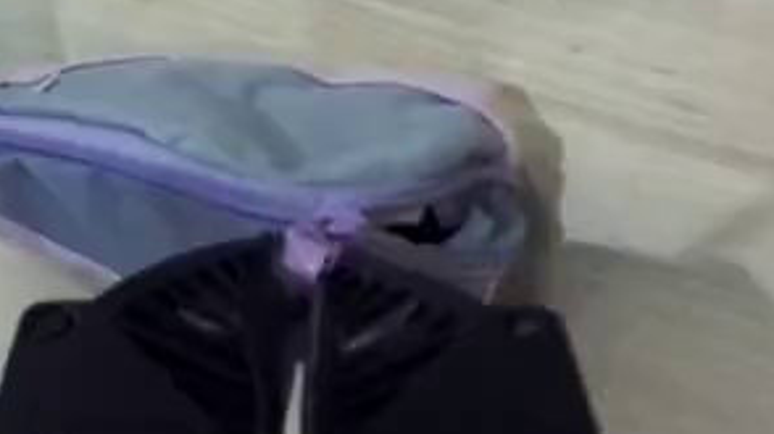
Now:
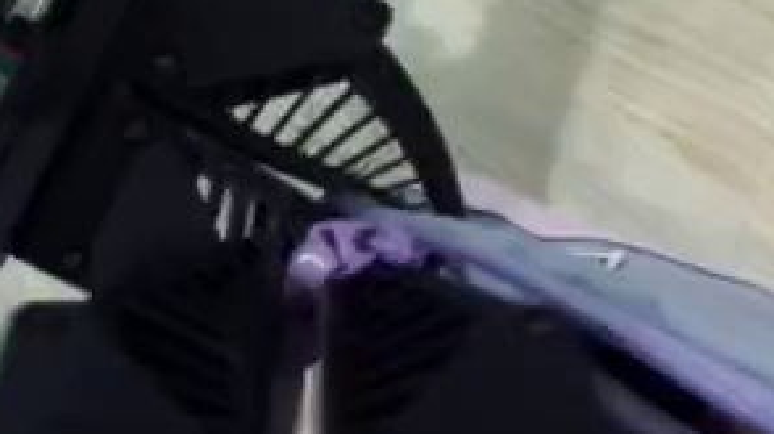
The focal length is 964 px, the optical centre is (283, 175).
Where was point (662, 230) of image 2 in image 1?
[128, 45]
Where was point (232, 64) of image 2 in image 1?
out of view
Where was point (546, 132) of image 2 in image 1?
[44, 14]
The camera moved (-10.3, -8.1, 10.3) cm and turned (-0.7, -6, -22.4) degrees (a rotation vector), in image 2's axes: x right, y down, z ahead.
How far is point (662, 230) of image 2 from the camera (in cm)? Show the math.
Same point in image 1: (128, 45)
Lens distortion: small
Corrected for the turn = (128, 45) rotated by (0.7, 6, 22.4) degrees = (290, 5)
Disparity in x = 290 - 662 = -372 px
Pixels from centre = 290 - 283 = 7 px
Depth = (focal length * move right - pixels from centre * move ahead) / disparity = (964 * (-10.3) - 7 * 10.3) / (-372) = (-9929.2 - 72.1) / (-372) = -10001.3 / (-372) = 26.9 cm
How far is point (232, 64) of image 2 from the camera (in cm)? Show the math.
Same point in image 1: out of view, so can't triangulate
Depth ~ 21.1 cm
